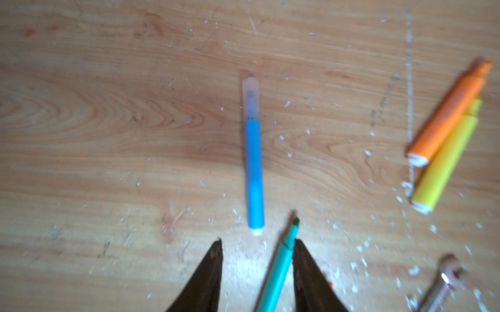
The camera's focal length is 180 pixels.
Input: If I wanted my jaws lined up with the slim blue plastic marker pen at (254,173), how far would I slide sideways? Use a full sentence.
Output: The sideways correction needed to align the end effector with the slim blue plastic marker pen at (254,173) is 2 mm right.
Input: Please estimate how far the slim blue plastic marker pen at (254,173) lies ahead of the gripper tips along its pointing axis. Use a full sentence.
Output: Measured along the approach axis, the fingertips are short of the slim blue plastic marker pen at (254,173) by 72 mm.
